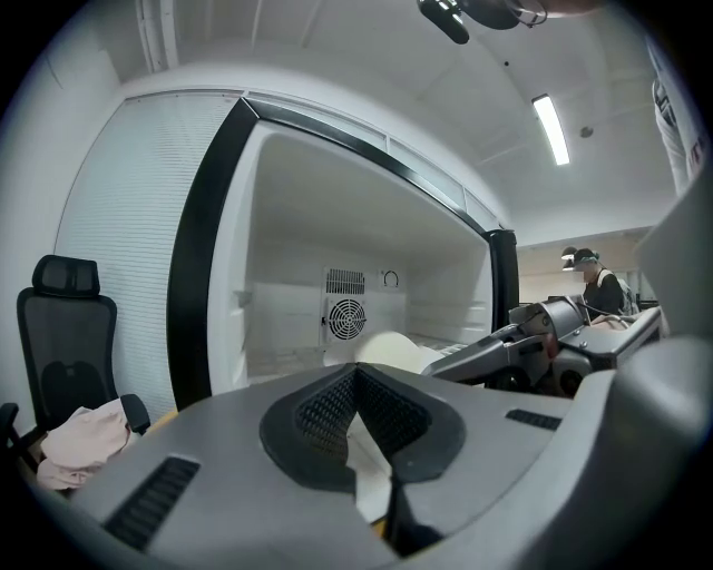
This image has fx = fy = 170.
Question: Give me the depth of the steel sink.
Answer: Can't see any steel sink

